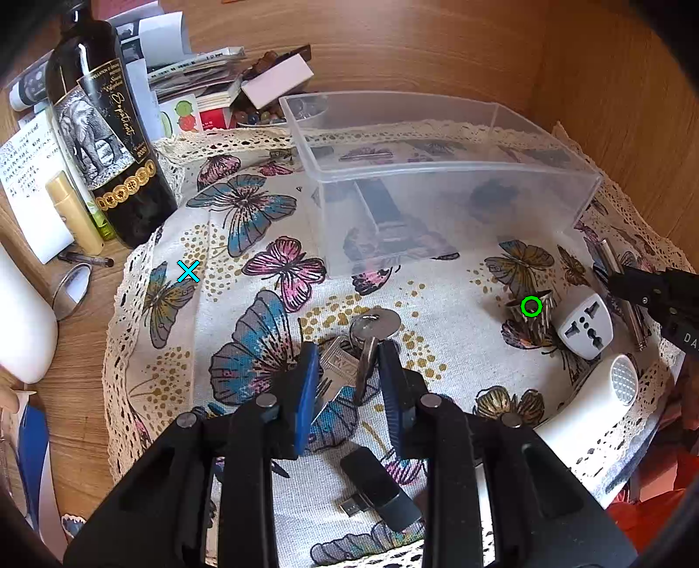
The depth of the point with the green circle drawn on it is 12.6cm.
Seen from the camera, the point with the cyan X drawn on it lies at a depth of 16.3cm.
